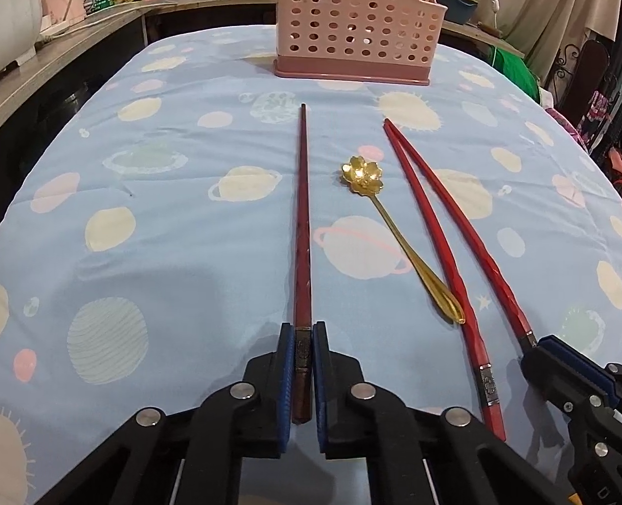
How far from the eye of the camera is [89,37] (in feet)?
0.850

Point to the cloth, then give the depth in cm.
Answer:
(152, 252), 14.7 cm

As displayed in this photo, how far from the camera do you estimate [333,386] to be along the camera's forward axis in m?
0.083

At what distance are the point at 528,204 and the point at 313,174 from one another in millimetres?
173

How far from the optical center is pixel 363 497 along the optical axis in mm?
90

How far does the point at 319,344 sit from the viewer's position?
0.104 metres

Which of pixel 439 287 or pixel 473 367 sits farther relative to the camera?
pixel 439 287

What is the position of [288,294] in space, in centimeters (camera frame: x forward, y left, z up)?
(14.1, 1.0, -2.0)

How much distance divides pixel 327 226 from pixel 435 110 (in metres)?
0.197

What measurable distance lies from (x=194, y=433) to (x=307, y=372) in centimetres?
5.9

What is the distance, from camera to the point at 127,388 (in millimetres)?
106

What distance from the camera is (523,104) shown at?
13.48 inches

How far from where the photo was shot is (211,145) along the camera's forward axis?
0.203 meters

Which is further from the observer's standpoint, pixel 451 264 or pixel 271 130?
pixel 271 130

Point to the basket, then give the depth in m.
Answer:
[355,22], 0.241 m

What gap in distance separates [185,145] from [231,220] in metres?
0.086

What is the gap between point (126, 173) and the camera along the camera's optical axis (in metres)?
0.182

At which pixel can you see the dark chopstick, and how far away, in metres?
[303,237], 0.157 metres

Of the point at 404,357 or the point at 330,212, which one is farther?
the point at 330,212

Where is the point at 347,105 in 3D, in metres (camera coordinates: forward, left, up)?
(0.251, -0.033, 0.131)
